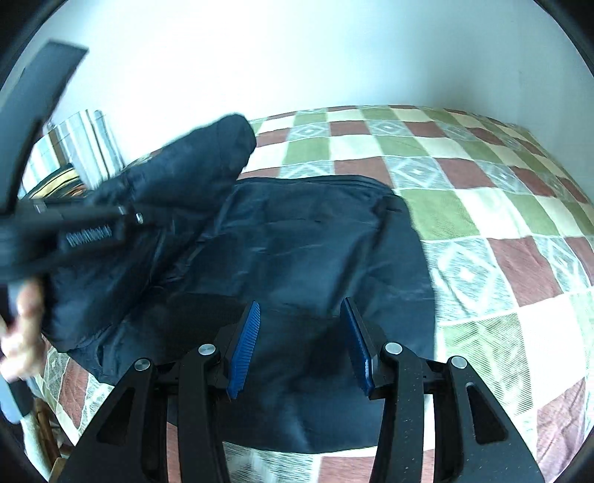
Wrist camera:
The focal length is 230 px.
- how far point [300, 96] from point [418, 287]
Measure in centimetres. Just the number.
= 73.4
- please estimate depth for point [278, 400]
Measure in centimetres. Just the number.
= 12.3
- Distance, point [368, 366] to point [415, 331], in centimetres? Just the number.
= 9.9
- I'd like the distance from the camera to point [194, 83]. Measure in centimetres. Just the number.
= 64.4
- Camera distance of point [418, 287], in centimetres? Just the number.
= 16.7
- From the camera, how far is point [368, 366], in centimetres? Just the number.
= 6.8
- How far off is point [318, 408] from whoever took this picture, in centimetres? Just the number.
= 11.8
